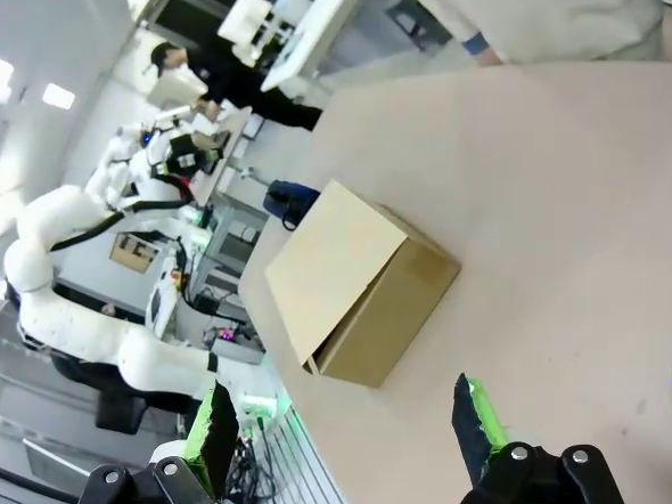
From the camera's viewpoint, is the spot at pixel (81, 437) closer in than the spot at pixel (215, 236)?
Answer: No.
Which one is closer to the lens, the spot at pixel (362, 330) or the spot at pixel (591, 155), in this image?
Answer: spot at pixel (591, 155)
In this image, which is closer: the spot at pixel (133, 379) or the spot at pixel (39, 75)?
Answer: spot at pixel (133, 379)
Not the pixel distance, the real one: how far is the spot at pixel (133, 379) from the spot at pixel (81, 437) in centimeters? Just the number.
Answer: 314.4
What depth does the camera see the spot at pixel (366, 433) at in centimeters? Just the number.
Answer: 47.0
